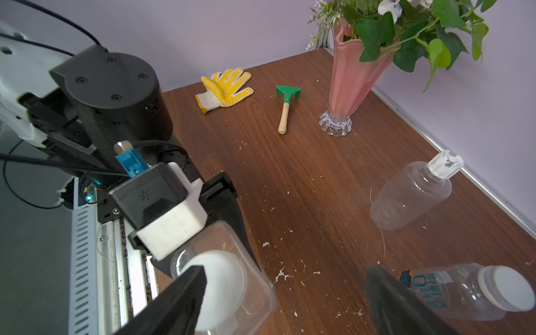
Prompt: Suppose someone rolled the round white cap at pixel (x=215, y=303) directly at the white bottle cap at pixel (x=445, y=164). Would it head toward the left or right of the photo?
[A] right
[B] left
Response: [A]

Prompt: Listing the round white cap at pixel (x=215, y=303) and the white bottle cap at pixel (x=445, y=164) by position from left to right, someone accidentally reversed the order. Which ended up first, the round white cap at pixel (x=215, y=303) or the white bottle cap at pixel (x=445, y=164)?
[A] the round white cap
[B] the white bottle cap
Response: [B]

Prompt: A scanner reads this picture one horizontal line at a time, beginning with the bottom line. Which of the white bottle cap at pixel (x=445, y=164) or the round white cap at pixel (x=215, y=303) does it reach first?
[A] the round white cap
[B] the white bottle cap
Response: [A]

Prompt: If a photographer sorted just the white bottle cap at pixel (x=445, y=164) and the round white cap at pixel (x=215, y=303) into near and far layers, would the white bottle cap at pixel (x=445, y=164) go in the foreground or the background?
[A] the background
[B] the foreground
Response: [A]

